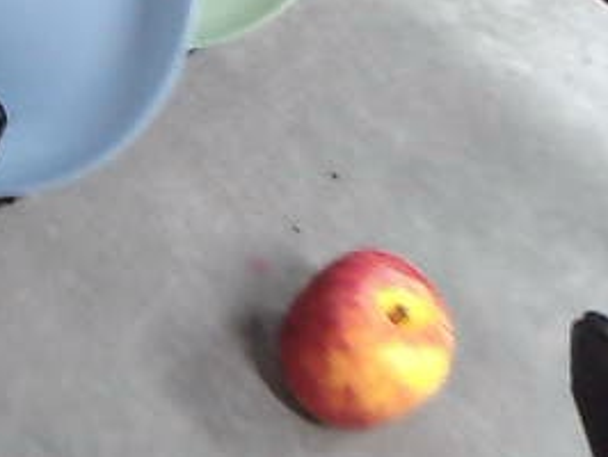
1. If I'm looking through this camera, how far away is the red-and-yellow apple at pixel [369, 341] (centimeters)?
43.8
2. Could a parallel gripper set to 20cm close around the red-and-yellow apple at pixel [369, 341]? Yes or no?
yes
